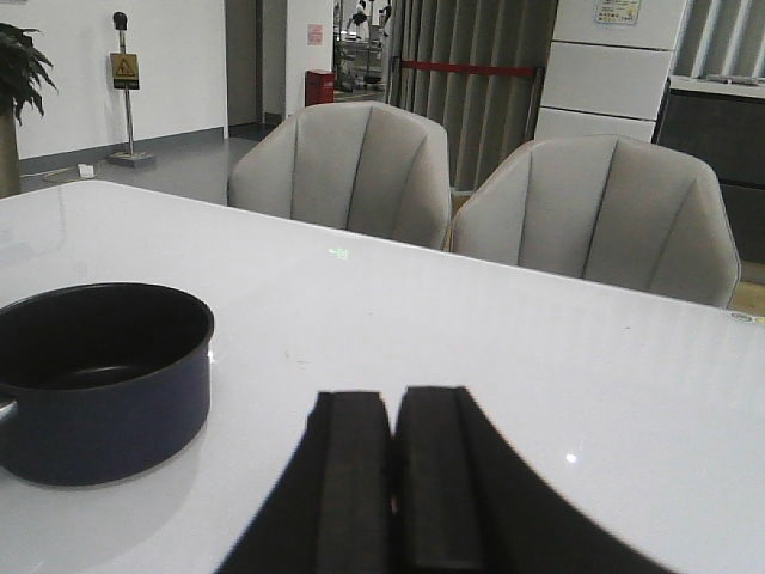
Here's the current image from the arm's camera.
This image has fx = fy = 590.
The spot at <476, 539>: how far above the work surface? 25 centimetres
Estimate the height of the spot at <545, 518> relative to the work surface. 26 centimetres
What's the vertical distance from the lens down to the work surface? 31 centimetres
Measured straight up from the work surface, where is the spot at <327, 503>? 25 centimetres
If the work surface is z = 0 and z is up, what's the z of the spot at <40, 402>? 8 centimetres
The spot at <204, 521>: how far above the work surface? 0 centimetres
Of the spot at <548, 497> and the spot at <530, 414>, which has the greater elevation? the spot at <548, 497>
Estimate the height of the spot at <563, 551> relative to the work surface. 26 centimetres
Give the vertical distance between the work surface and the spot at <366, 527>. 25 centimetres
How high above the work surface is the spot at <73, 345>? 4 centimetres
